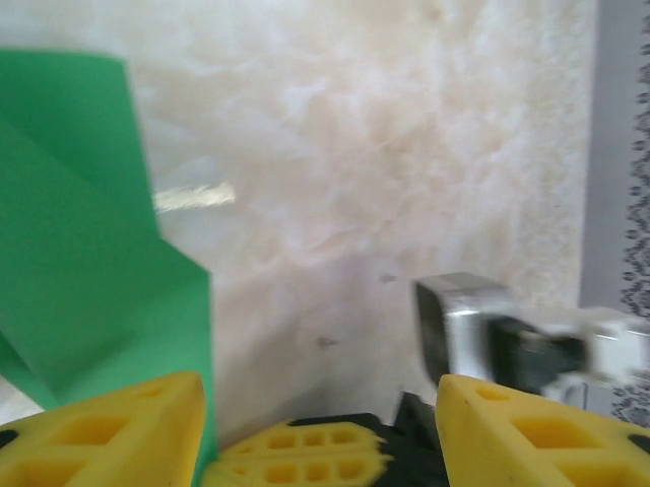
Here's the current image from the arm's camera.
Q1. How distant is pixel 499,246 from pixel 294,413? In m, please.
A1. approx 0.226 metres

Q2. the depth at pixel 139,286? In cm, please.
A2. Somewhere near 12.0 centimetres.

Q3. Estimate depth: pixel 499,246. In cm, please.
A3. I'd estimate 32.0 centimetres.

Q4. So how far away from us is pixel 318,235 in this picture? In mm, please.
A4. Maybe 175 millimetres.

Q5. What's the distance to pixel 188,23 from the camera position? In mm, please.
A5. About 125 millimetres from the camera.

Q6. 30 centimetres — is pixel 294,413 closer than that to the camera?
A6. yes

